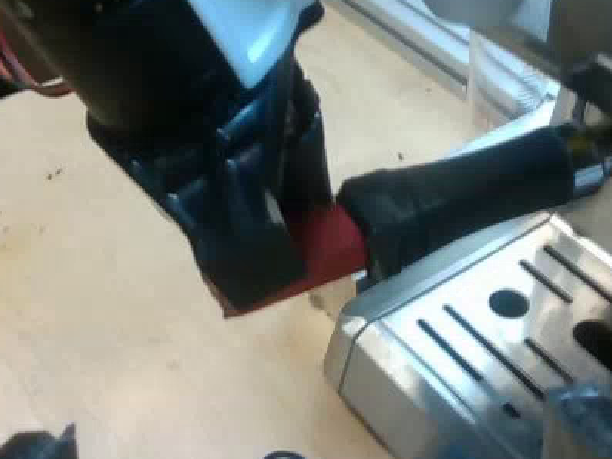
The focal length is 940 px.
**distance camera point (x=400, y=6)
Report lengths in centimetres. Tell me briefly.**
Point (x=400, y=6) lies at roughly 69.4 centimetres from the camera.

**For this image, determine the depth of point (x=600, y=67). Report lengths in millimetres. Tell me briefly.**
Relative to the camera, point (x=600, y=67) sits at a depth of 261 millimetres.

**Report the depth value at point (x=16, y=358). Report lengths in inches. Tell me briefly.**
The distance from the camera to point (x=16, y=358) is 20.0 inches.

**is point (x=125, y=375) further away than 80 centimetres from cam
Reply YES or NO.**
NO

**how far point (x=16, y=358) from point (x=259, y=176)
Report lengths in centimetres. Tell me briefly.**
A string stretched from point (x=16, y=358) to point (x=259, y=176) would measure 32.6 centimetres.

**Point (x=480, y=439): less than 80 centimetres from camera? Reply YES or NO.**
YES

